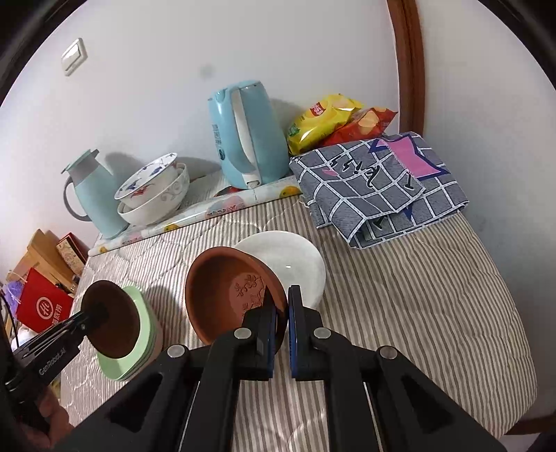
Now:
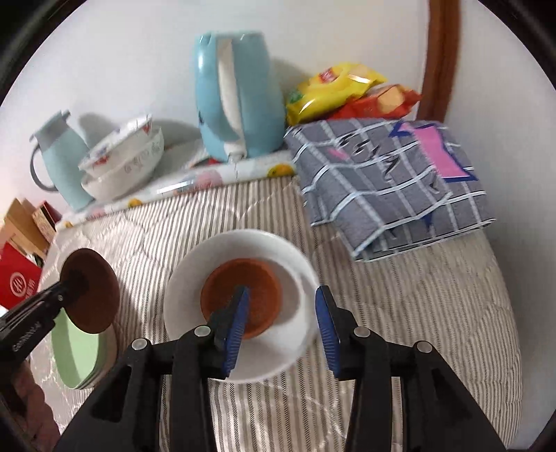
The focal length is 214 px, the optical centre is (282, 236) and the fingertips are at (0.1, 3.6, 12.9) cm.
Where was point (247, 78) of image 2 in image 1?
[255, 121]
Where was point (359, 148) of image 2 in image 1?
[346, 166]
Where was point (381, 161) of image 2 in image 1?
[365, 173]
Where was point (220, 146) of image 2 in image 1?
[239, 177]
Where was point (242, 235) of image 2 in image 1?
[268, 237]
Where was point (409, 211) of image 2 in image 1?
[390, 207]
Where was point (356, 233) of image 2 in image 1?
[346, 226]
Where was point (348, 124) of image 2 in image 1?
[336, 148]
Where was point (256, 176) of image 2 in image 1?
[271, 197]
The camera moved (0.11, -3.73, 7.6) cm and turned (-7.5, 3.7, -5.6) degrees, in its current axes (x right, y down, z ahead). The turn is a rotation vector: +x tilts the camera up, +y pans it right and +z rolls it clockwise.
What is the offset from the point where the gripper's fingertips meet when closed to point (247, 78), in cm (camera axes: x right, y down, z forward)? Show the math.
Match in image 1: (255, 121)
Lens distortion: too large to triangulate
Estimated depth ≈ 22.3 cm
Right of the camera ≈ -4.7 cm
Down from the camera ≈ -21.0 cm
Offset = (right, down, depth) − fingertips = (-4.7, -21.0, 22.3) − (0.1, 3.6, 12.9) = (-4.8, -24.6, 9.4) cm
Would the fingertips close on that exact spot? no
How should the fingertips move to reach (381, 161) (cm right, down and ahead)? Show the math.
Match in image 1: (365, 173)
Lens distortion: too large to triangulate
Estimated depth ≈ 23.3 cm
Right of the camera ≈ 12.3 cm
Down from the camera ≈ -9.4 cm
Offset = (right, down, depth) − fingertips = (12.3, -9.4, 23.3) − (0.1, 3.6, 12.9) = (12.2, -13.0, 10.4) cm
Would the fingertips close on that exact spot? no
